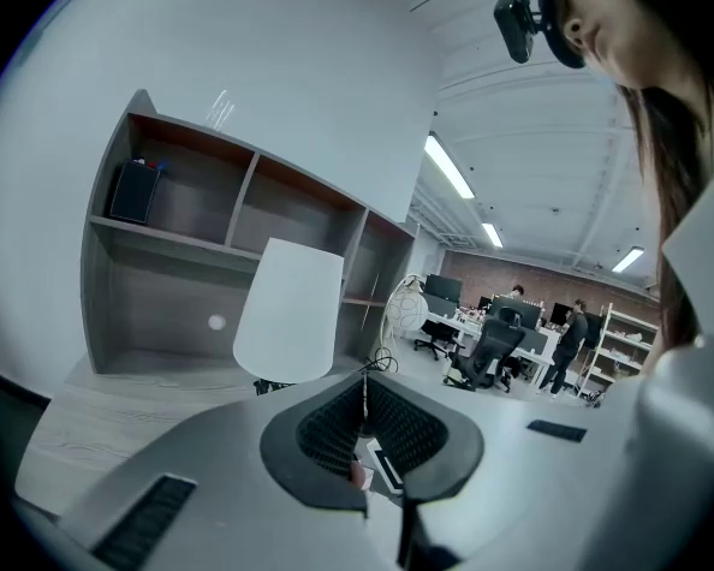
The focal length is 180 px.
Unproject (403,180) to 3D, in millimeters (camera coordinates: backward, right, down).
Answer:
(-697, 194, -448)

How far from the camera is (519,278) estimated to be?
365.9 cm

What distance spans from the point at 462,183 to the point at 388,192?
5.912 ft

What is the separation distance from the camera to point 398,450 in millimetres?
73

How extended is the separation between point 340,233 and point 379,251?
21.0cm

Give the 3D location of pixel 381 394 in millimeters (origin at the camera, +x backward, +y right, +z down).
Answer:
(-90, 13, 60)

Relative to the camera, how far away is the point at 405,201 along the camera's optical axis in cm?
73.3

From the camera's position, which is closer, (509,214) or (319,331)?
(319,331)

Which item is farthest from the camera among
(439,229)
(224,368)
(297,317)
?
(439,229)

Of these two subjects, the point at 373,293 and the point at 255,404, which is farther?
the point at 373,293

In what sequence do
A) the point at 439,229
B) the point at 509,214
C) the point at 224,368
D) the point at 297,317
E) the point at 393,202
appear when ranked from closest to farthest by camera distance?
the point at 297,317
the point at 224,368
the point at 393,202
the point at 509,214
the point at 439,229

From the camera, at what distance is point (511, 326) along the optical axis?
4.219ft

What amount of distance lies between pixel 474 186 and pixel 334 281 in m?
3.25

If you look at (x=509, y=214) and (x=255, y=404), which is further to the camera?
(x=509, y=214)

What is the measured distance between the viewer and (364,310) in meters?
0.72

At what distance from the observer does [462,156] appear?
184.9 cm

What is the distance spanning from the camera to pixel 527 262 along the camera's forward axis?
353.6 centimetres

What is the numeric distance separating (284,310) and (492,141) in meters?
2.54

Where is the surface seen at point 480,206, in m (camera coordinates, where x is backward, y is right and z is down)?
(-2.843, 2.307, -1.510)

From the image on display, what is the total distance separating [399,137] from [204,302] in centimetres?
90.5

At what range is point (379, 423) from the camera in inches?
3.56

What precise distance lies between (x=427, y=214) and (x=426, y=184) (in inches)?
44.34

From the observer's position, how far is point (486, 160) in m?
1.72
